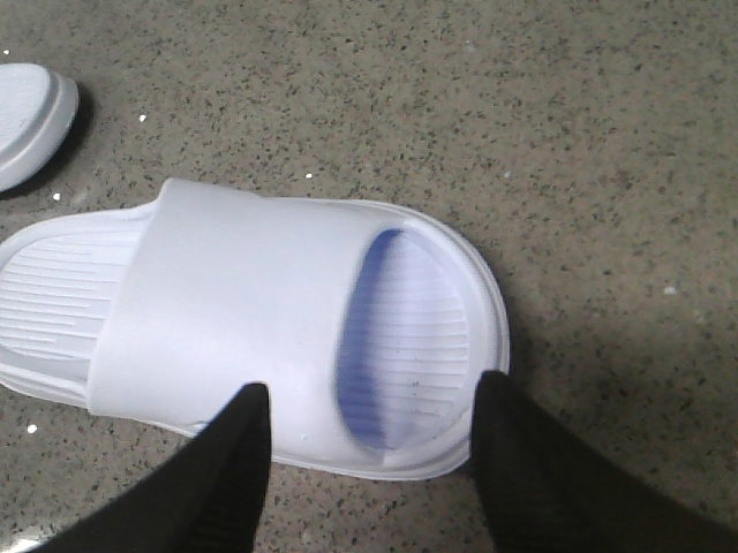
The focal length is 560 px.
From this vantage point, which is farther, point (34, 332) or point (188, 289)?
point (34, 332)

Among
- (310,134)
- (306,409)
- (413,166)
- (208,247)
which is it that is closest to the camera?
(306,409)

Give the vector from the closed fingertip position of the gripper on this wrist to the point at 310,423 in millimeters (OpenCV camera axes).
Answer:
(-19, 16, 52)

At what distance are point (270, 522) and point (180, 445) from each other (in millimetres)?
51

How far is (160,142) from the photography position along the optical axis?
0.989 ft

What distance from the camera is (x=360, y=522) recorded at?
0.19 m

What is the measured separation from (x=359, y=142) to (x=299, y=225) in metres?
0.08

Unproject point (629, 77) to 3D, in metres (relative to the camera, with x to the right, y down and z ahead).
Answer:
(0.101, -0.074, 0.226)

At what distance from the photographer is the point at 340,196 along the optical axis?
0.25m

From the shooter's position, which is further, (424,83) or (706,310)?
(424,83)

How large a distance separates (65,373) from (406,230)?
14.7 centimetres

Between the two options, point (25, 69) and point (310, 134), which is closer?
point (310, 134)

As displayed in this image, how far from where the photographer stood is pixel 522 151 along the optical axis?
0.748ft

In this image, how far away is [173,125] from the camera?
0.30m

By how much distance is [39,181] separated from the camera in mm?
321

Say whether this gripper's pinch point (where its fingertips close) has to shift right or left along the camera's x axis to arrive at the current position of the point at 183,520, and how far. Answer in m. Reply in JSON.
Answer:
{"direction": "left", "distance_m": 0.023}

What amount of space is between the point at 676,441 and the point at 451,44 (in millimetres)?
189

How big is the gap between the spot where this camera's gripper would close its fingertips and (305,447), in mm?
64

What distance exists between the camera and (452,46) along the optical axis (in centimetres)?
26.2

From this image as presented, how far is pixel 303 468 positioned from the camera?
20.6 centimetres

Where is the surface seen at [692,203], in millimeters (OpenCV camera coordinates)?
(111, -21, 198)

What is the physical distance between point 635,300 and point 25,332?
24.3 centimetres

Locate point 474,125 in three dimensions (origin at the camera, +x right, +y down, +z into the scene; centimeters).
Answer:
(4.3, -5.9, 24.1)

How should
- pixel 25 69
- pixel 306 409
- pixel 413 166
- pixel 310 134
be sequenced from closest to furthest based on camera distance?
pixel 306 409 < pixel 413 166 < pixel 310 134 < pixel 25 69

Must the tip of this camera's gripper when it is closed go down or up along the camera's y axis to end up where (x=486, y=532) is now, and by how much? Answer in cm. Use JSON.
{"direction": "down", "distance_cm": 5.2}

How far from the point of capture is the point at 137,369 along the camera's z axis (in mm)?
179

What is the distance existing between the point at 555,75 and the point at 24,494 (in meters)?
0.28
